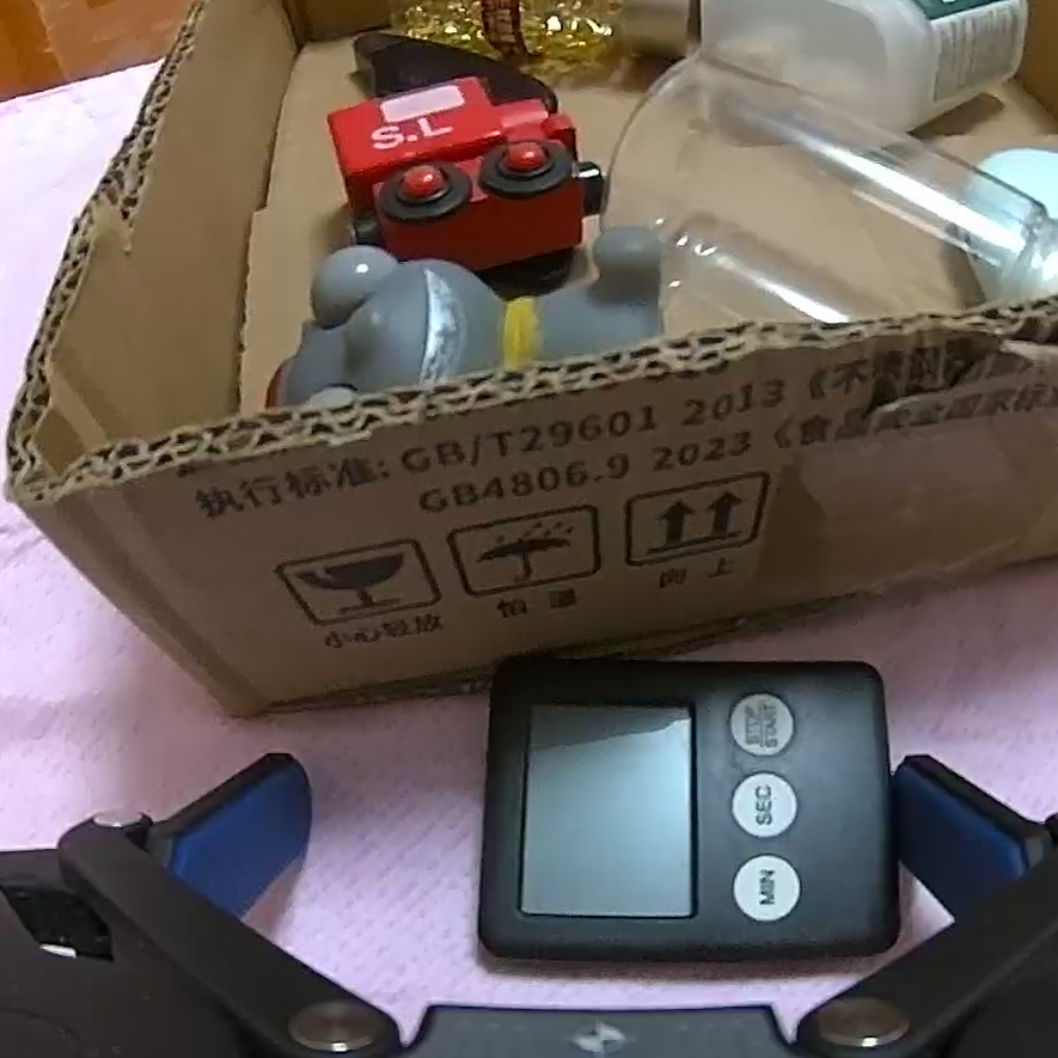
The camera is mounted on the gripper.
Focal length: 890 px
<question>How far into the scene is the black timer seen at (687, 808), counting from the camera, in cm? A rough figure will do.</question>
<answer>13 cm</answer>
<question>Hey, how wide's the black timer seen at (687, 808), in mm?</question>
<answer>64 mm</answer>
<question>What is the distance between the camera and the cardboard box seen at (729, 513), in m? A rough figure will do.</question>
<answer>0.12 m</answer>
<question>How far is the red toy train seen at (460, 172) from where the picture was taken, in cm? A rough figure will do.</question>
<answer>16 cm</answer>
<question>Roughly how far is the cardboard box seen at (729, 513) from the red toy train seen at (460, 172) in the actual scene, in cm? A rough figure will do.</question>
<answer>9 cm</answer>
